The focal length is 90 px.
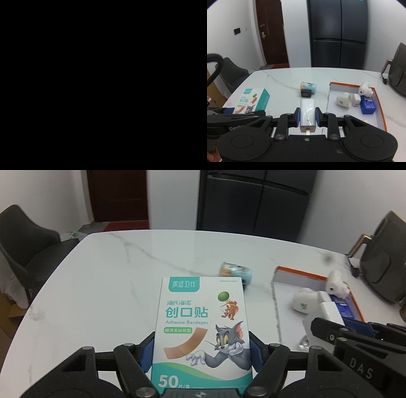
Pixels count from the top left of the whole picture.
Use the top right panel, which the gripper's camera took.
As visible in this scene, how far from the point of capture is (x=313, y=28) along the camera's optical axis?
43.35 inches

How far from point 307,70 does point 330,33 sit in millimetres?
856

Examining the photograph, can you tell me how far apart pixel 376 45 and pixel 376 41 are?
55mm

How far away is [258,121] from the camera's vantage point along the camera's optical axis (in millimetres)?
78

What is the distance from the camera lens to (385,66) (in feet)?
1.470

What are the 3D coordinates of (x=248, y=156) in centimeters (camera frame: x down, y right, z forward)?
(3.8, -3.2, 3.2)

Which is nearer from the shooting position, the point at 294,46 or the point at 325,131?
the point at 325,131

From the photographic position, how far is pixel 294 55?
4.420ft

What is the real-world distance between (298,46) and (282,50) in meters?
1.139

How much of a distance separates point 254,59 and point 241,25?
98.7cm

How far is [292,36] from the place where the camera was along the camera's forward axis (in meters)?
1.166

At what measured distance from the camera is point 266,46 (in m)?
2.169

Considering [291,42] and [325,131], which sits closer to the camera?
[325,131]

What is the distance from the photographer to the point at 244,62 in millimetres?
1691

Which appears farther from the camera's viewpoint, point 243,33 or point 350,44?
point 243,33

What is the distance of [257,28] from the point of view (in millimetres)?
1819

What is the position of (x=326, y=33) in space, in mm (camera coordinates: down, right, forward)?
(-745, 272, 1121)
